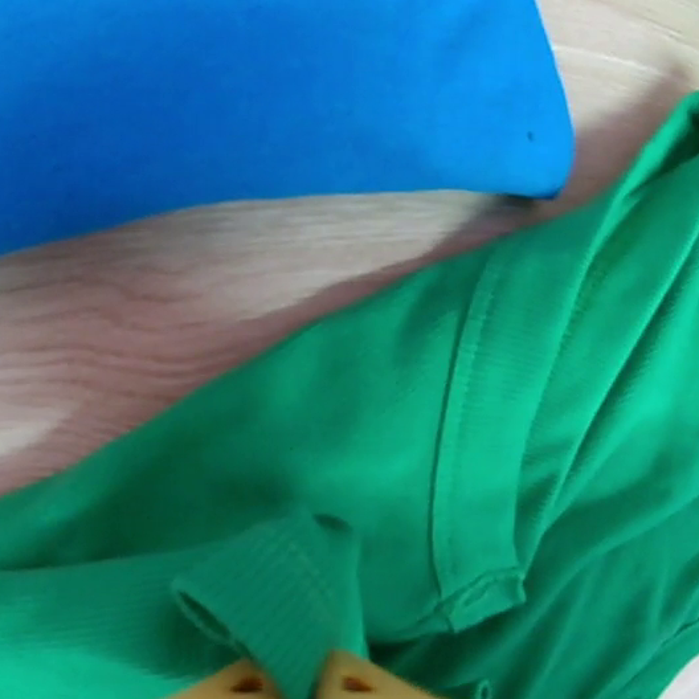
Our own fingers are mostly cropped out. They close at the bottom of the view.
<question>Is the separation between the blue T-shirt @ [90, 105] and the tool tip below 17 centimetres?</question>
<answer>yes</answer>
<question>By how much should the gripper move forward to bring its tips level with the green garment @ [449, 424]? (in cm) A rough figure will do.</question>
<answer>5 centimetres</answer>
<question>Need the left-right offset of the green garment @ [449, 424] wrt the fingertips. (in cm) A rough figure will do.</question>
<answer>right by 3 centimetres</answer>
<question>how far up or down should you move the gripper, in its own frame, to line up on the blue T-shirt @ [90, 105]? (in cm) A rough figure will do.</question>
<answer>up by 9 centimetres</answer>
